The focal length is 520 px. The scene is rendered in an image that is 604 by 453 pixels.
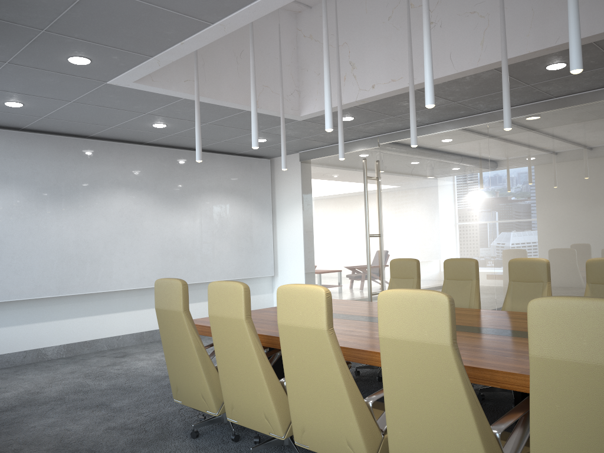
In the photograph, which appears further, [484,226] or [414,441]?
[484,226]

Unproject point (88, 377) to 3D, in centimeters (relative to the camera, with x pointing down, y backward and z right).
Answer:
(197, -685, -280)

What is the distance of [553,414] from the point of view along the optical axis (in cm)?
225

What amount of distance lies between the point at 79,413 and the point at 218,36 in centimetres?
397

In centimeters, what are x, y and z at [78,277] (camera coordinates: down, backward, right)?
(80, -820, -350)

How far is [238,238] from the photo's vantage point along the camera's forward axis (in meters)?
10.5

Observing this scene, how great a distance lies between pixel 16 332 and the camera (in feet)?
25.4

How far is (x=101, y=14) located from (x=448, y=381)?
3.66m

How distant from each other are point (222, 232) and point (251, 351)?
666 cm

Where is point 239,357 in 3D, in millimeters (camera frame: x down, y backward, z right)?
(949, -3798, -452)

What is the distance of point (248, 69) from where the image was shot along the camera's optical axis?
6944 mm

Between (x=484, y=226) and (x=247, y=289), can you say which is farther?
(x=484, y=226)

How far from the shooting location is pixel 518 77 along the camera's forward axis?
6132mm

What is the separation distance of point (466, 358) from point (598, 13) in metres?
3.60

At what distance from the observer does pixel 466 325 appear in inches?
179

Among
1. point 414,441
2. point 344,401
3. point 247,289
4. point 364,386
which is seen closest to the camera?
point 414,441

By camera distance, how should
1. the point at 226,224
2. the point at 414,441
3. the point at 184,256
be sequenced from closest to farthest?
the point at 414,441
the point at 184,256
the point at 226,224

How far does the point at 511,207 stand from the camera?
760 centimetres

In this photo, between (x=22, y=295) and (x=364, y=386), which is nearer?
(x=364, y=386)

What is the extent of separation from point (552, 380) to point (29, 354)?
772 cm

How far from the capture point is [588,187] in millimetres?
6876

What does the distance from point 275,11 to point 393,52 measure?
6.41 ft

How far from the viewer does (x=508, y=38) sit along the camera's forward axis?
17.8 feet
